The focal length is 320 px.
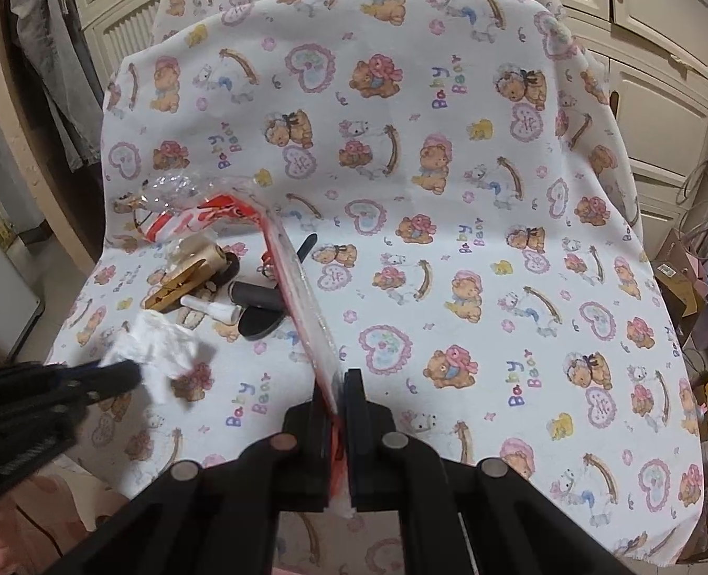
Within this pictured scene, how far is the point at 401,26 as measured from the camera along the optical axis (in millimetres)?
147

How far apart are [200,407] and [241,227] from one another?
0.559 feet

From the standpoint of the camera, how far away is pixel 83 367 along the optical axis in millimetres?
131

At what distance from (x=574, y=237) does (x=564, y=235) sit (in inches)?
0.44

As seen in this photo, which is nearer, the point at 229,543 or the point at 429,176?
the point at 229,543

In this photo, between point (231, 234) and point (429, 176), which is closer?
point (429, 176)

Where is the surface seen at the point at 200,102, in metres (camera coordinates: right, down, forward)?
(-0.109, -0.135, 0.184)

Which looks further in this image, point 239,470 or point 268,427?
point 268,427

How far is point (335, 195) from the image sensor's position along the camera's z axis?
0.25m

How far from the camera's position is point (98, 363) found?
0.14 metres

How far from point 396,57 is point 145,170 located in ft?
0.69

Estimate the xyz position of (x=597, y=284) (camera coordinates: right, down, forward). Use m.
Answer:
(0.204, -0.004, 0.213)

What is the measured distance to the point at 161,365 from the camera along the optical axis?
0.15 metres

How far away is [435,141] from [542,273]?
5.22 inches

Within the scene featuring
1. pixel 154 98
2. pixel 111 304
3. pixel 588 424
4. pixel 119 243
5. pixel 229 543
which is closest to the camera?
pixel 229 543

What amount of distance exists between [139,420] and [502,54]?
1.118 feet

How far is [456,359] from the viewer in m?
0.19

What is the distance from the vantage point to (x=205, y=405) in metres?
0.18

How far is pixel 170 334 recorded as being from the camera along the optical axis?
164mm

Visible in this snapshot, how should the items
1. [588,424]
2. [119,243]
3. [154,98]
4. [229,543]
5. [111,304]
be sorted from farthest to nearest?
[119,243]
[111,304]
[154,98]
[588,424]
[229,543]

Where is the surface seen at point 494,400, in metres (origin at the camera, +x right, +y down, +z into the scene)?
(0.082, 0.064, 0.165)

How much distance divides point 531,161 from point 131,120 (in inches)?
12.18

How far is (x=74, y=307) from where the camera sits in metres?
0.26
